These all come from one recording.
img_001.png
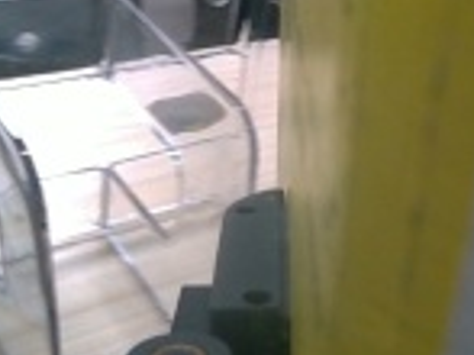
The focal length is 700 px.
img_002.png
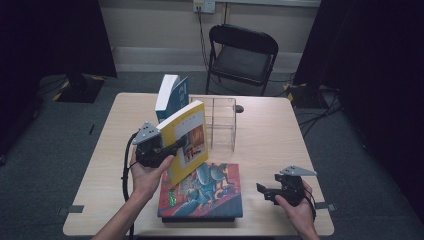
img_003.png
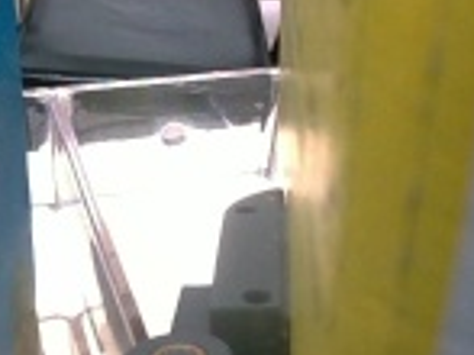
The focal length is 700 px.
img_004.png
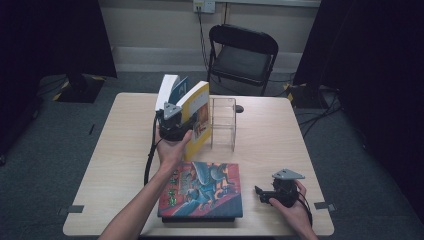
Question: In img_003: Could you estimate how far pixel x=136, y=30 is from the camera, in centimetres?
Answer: approx. 108 cm

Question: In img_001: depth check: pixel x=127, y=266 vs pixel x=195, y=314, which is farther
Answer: pixel x=127, y=266

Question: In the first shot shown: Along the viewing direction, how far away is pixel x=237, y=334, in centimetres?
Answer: approx. 9 cm

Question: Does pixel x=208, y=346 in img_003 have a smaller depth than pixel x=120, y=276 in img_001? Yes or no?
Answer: yes

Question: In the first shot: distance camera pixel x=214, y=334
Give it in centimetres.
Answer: approx. 9 cm

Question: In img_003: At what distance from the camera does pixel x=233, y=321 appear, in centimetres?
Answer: approx. 9 cm

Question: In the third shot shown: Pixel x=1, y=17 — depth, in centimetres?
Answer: approx. 18 cm

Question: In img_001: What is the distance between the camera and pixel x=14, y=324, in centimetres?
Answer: approx. 34 cm

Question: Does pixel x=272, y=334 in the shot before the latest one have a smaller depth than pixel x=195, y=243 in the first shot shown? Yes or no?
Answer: yes

